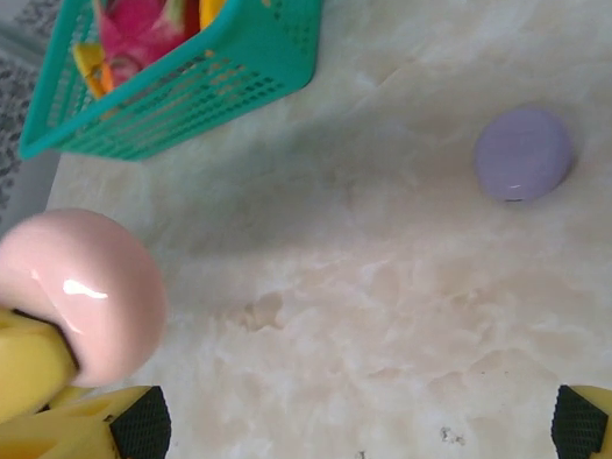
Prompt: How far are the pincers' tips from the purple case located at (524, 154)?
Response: Looks like 0.172 metres.

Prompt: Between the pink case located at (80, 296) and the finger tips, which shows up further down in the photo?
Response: The finger tips are further down in the photo.

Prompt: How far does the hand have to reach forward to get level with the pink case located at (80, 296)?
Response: The pink case located at (80, 296) is 0.025 metres ahead.

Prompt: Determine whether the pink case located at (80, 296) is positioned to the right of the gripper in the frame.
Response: no

